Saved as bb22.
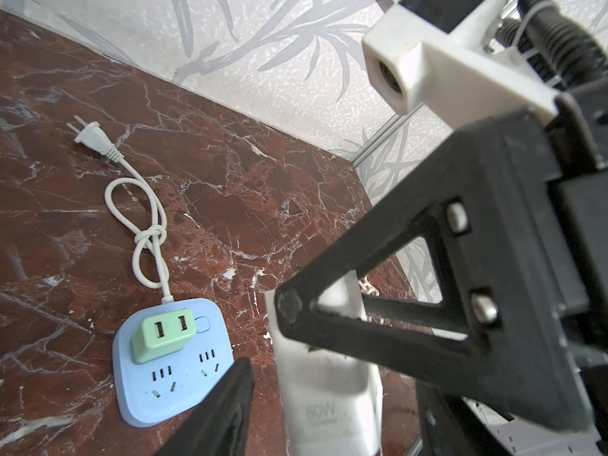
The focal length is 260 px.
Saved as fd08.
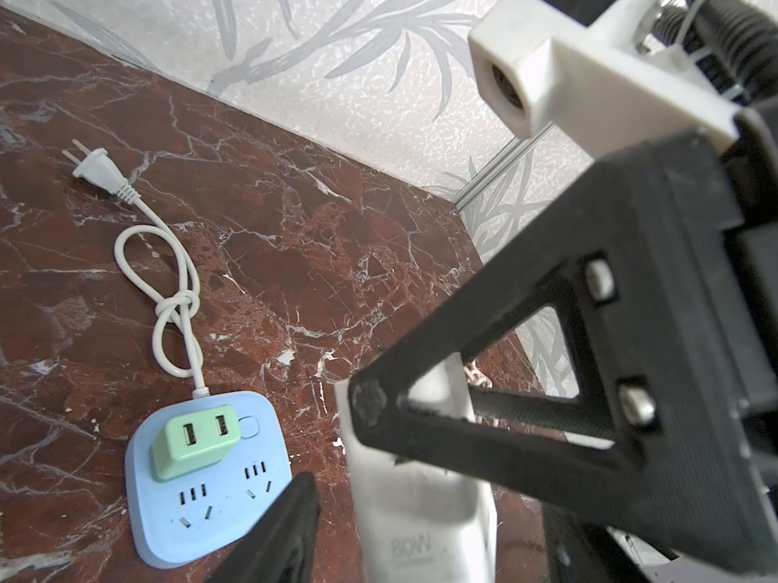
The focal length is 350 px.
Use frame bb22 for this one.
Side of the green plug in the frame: left.
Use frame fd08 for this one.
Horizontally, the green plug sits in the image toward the left.
